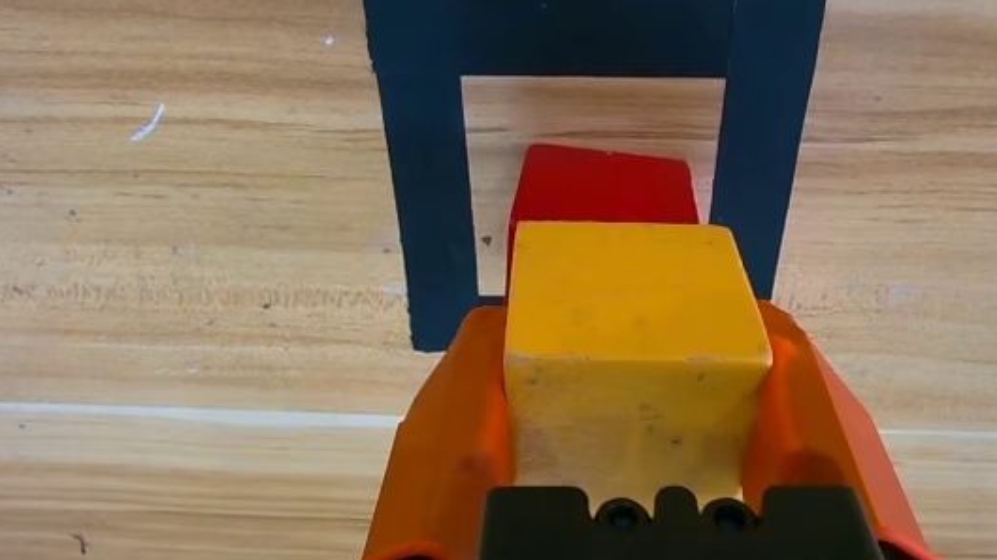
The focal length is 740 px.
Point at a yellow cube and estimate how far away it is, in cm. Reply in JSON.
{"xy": [636, 353], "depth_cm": 11.2}
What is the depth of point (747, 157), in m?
0.184
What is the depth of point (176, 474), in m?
0.253
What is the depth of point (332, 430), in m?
0.239
